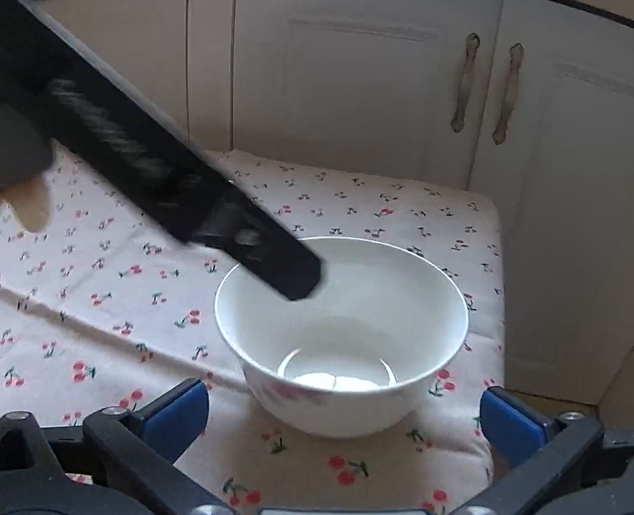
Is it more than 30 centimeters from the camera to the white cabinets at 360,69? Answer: yes
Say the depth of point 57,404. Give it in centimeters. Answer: 19.3 centimeters
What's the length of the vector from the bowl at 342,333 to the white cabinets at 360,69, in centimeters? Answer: 46.2 centimeters
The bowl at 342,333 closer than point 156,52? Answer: yes
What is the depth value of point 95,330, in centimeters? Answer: 24.0 centimeters
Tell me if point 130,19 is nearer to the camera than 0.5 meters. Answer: no
